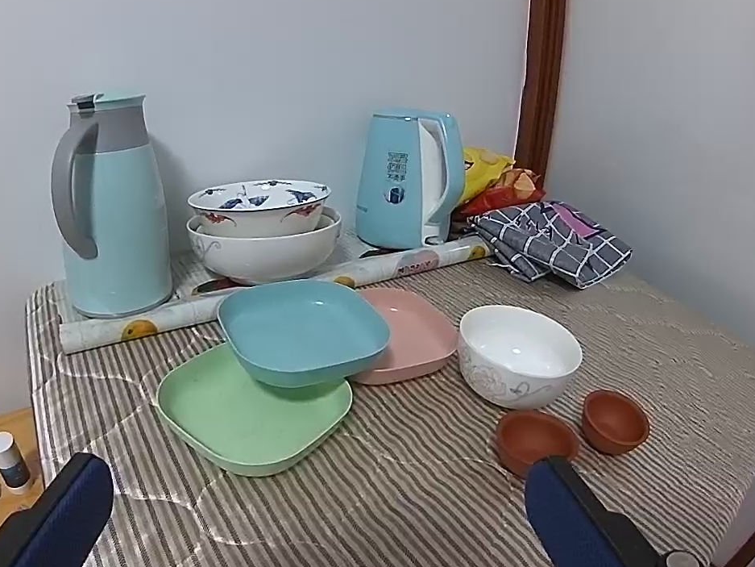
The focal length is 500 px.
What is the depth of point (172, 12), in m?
0.52
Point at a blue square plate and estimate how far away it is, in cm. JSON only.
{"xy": [301, 331], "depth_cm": 46.7}
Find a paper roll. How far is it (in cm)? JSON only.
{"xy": [188, 314], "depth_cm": 51.6}
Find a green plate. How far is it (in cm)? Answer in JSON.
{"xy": [239, 418], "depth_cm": 40.6}
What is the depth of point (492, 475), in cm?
36.6
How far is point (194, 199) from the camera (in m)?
0.61
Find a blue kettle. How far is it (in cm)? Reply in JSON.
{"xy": [408, 181], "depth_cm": 67.7}
